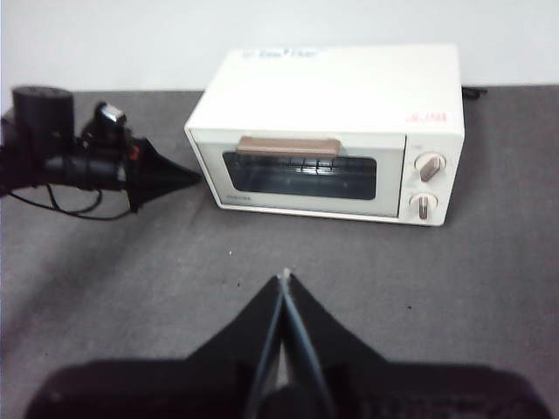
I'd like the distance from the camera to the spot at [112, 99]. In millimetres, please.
It's roughly 984 mm from the lens.

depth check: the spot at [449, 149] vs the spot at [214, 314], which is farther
The spot at [214, 314] is farther.

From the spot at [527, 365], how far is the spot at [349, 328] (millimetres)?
About 212 mm apart.

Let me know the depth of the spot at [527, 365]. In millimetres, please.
It's roughly 469 mm from the lens.

